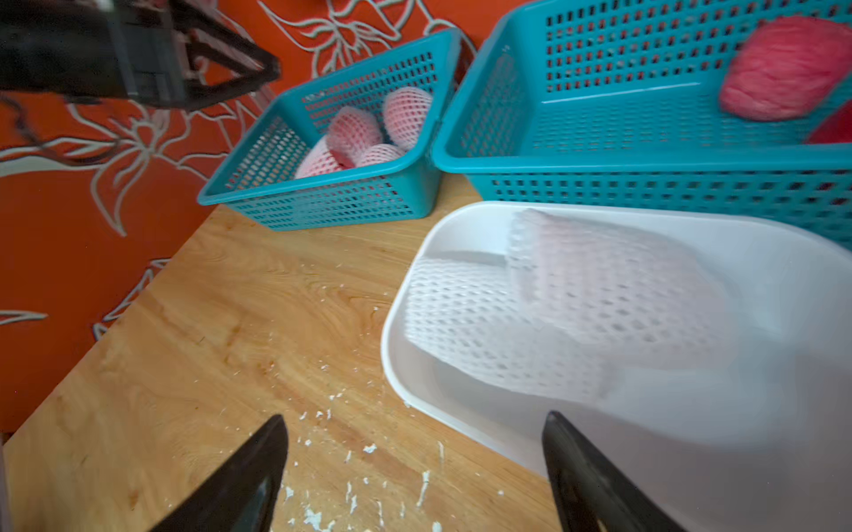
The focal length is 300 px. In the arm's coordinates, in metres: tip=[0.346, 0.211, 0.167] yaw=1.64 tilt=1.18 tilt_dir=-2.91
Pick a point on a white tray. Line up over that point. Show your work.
White tray: pixel (732, 444)
Spot straight below the gripper: (499, 479)
Offset right in the picture ~ 0.135 m
Offset up in the picture ~ 0.013 m
Picture right, in the arm's axes = (cos(yaw), sin(yaw)) = (cos(1.64), sin(1.64)) = (-0.069, 0.998)
Picture up, in the arm's axes = (-sin(yaw), cos(yaw)) = (-0.998, -0.069)
Move = offset right * picture right + offset up * picture up = 0.135 * (-0.069, 0.998) + 0.013 * (-0.998, -0.069) = (-0.022, 0.134) m
Target = tip + move = (0.346, 0.211) + (-0.022, 0.134) = (0.324, 0.345) m
Distance to move = sqrt((-0.022)**2 + 0.134**2) = 0.136 m
Lined up to begin with (within 0.02 m)? 0.136 >= 0.02, so no
